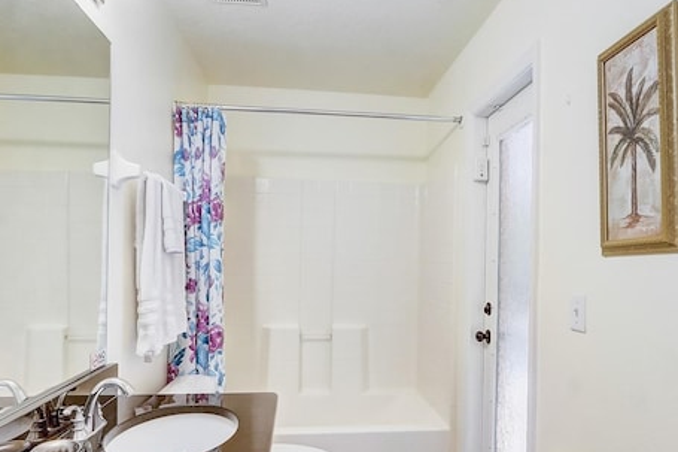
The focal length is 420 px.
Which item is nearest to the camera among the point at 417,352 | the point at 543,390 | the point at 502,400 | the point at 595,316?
the point at 595,316

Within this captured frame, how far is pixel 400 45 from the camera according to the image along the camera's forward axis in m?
2.33

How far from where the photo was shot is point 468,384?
2063 millimetres

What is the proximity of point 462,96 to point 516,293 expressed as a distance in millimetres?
1123

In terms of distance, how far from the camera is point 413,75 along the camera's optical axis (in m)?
2.69

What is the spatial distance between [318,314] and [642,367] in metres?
2.15

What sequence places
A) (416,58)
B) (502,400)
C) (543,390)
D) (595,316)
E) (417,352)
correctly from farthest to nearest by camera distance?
(417,352)
(416,58)
(502,400)
(543,390)
(595,316)

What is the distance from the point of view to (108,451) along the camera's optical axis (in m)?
1.04

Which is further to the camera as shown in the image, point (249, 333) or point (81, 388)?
point (249, 333)

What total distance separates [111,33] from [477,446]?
2374mm

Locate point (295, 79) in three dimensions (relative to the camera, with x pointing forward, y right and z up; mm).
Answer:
(2827, -271, 931)

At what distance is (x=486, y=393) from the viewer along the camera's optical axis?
203 centimetres

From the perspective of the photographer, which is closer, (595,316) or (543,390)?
(595,316)

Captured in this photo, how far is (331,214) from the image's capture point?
2.98 metres

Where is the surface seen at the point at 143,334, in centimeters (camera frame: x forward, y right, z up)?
(158, -72, -41)

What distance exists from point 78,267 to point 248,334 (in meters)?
1.75

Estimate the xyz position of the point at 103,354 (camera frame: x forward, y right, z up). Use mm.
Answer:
(1395, -773, -427)

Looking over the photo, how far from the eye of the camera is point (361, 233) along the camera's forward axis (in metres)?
3.00

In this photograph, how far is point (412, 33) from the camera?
7.23 ft

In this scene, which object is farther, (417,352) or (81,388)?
(417,352)

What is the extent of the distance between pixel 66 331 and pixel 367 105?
7.77ft

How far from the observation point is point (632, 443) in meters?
0.99

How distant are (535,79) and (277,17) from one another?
1238mm
